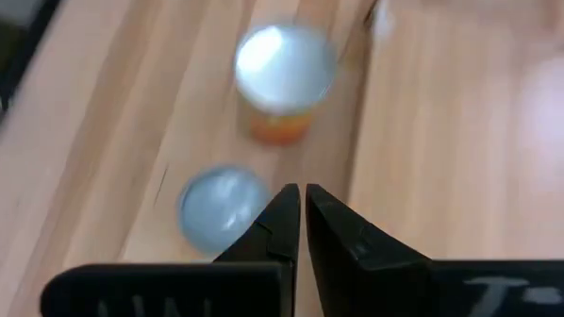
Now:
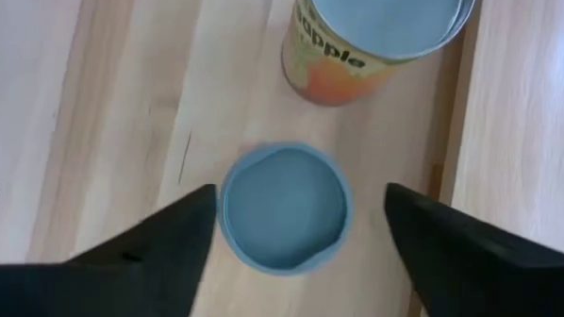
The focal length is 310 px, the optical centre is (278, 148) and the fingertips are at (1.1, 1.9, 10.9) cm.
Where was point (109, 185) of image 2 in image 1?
[104, 199]
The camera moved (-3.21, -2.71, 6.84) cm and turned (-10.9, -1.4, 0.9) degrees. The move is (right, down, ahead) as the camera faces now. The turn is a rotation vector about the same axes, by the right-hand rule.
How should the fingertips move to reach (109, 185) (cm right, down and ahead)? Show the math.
In image 1: (104, 199)
Lens distortion: small
With the camera's turn undone = (104, 199) rotated by (10.9, 1.4, -0.9) degrees = (116, 142)
Disparity in y = 142 - 185 = -43 px
Pixels from centre = 142 - 148 = -6 px
Depth = (focal length · move down - pixels from centre · move ahead) / disparity = (310 · (-2.71) - (-6) · 6.84) / (-43) = (-840.1 - (-41.04)) / (-43) = -799.06 / (-43) = 18.6 cm
Right of the camera = (x - centre x) · depth / focal length = (109 - 278) · 18.6 / 310 = -10.1 cm
Down from the camera = (y - centre y) · depth / focal length = (185 - 148) · 18.6 / 310 = 2.2 cm
Offset = (right, down, depth) - fingertips = (-10.1, 2.2, 18.6) - (1.1, 1.9, 10.9) = (-11.2, 0.3, 7.7) cm
Would closing now pinch that exact spot? no
